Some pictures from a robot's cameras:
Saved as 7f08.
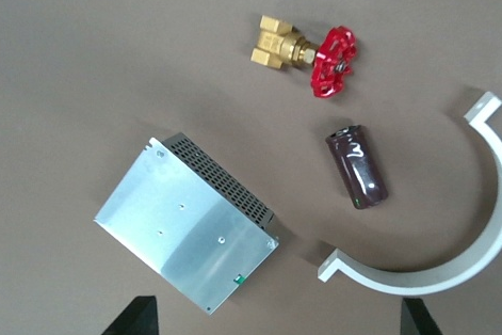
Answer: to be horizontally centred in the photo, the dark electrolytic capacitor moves left.
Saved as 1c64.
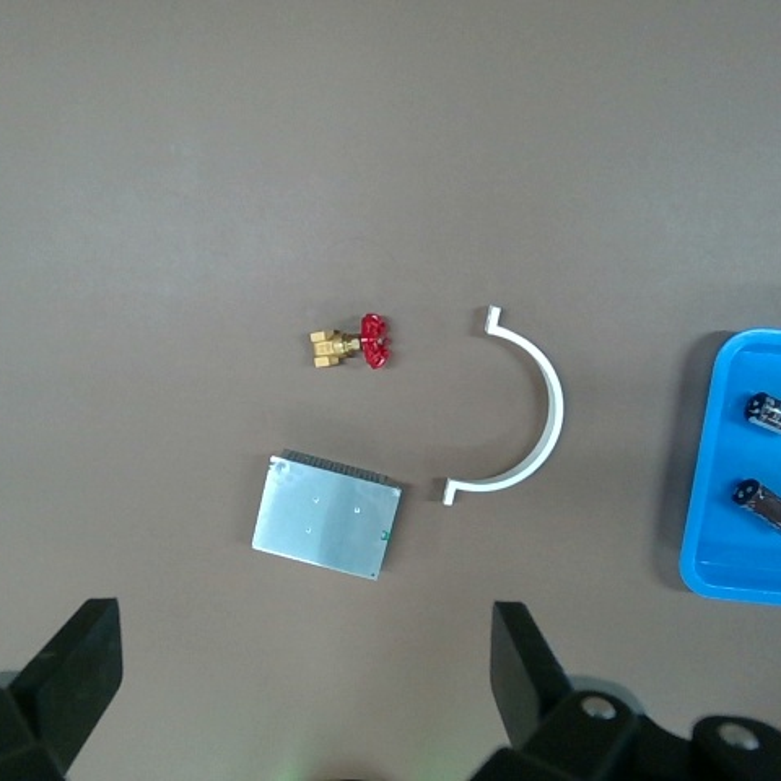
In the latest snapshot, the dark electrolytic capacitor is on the right.
